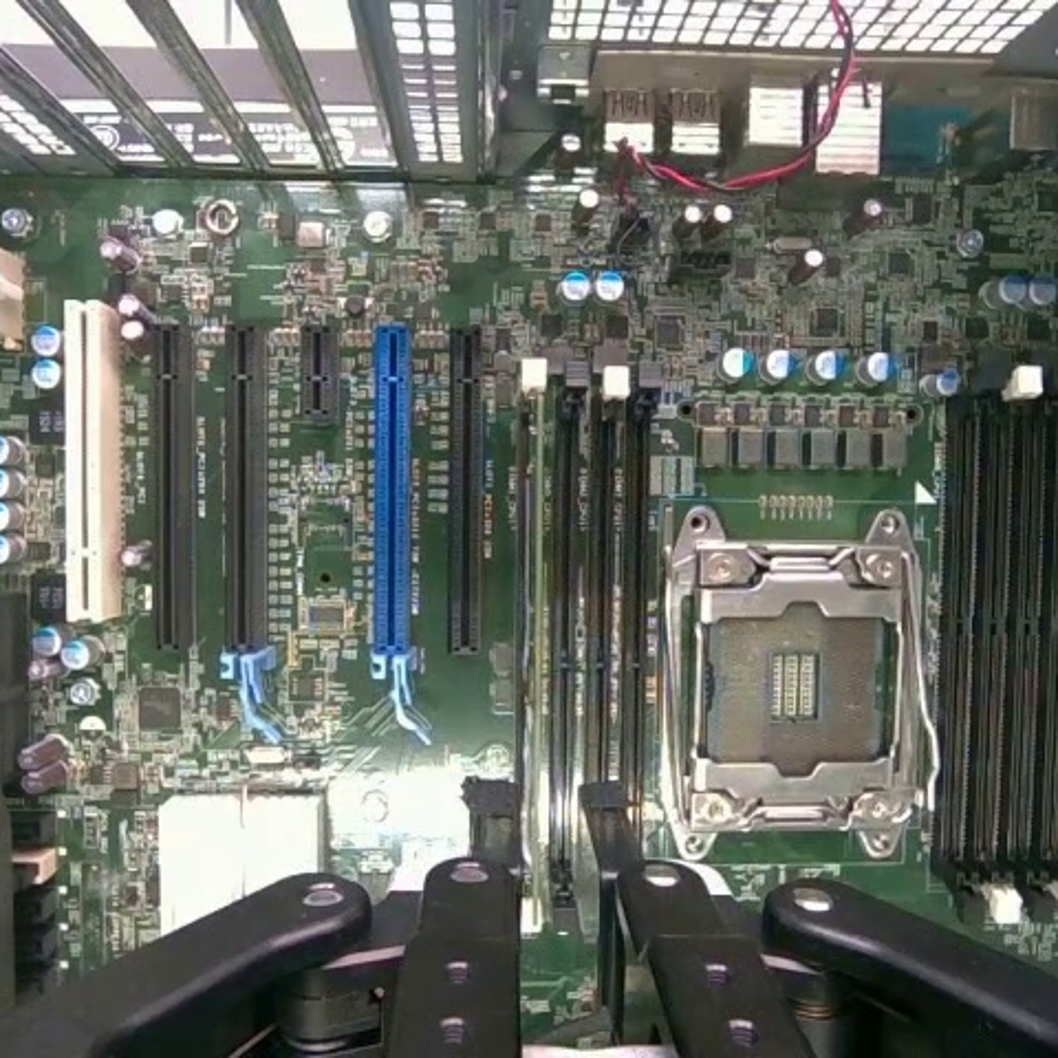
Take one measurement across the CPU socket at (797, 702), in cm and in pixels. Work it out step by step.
True span ~ 8.3 cm
Endpoints: (795, 544), (799, 830)
Span in the image = sqrt((799 - 795)**2 + (830 - 544)**2) = 286 px
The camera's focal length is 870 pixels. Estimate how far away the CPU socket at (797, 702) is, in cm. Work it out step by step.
Depth = focal length * true span / span in the image = 870 * 8.3 / 286 = 25.2 cm
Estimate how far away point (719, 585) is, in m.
0.246
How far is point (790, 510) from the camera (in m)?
0.250
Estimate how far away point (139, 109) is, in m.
0.202
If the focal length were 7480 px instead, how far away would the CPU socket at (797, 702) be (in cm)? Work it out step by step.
Depth = focal length * true span / span in the image = 7480 * 8.3 / 286 = 217.1 cm
